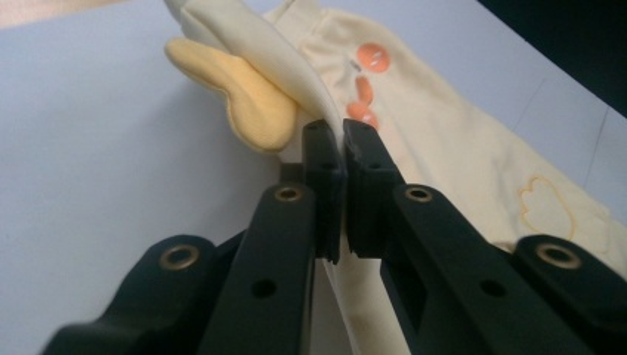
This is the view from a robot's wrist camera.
Query: Need to know if the spot at (580, 148) is further from the camera than the spot at (65, 185).
(A) No
(B) Yes
Result: B
Query: Do you think the spot at (34, 194) or the spot at (428, 274) is closer to the camera?
(A) the spot at (34, 194)
(B) the spot at (428, 274)
Result: B
Query: Estimate how far the spot at (417, 191) lies from the spot at (580, 148) in the physical scene.
(A) 0.406 m
(B) 0.658 m
Result: A
Query: Tell me how far into the scene the spot at (417, 191) sits, measured from the camera.
(A) 0.038 m
(B) 0.083 m
Result: B
